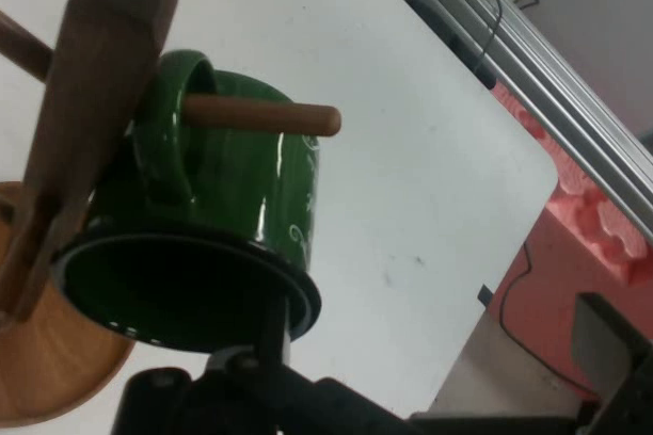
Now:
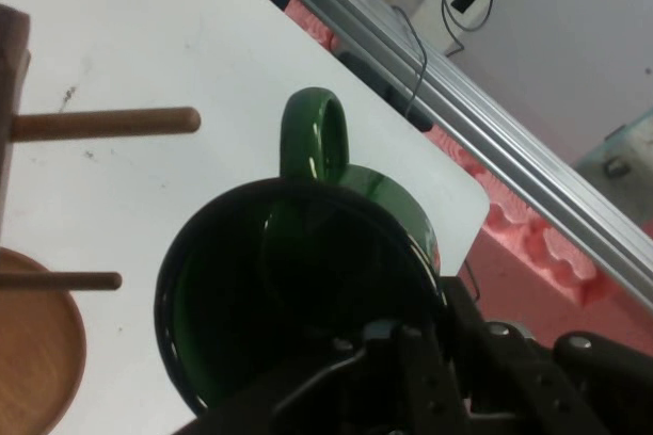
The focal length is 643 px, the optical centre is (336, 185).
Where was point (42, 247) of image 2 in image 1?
hidden
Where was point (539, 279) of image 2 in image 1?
[587, 254]
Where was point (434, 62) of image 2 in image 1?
[508, 16]
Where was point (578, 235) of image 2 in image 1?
[638, 213]
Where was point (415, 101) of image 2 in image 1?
[484, 58]
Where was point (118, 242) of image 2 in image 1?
hidden
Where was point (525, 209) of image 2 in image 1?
[581, 179]
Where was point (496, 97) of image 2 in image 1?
[566, 58]
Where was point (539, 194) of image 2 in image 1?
[602, 167]
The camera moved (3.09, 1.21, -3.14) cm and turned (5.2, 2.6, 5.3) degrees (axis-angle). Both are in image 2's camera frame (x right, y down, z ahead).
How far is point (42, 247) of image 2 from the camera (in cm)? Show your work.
Same point in image 1: hidden, so can't triangulate
Estimated depth ≈ 47.6 cm
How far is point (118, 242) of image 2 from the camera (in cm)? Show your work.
Same point in image 1: hidden, so can't triangulate
Estimated depth ≈ 50.5 cm
